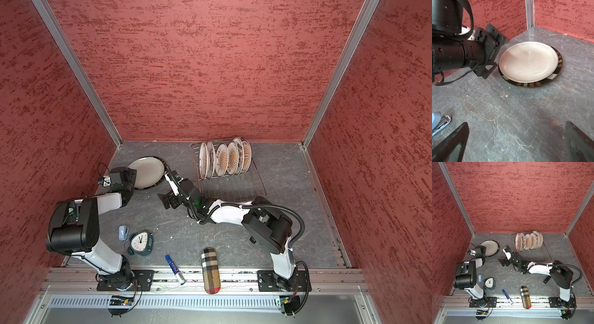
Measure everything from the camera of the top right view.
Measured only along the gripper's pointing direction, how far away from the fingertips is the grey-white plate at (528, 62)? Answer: Estimated 27.3 centimetres.
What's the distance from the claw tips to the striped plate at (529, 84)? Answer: I'd put it at 19.4 centimetres.
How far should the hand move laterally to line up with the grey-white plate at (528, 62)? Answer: It comes to 5.3 centimetres right.
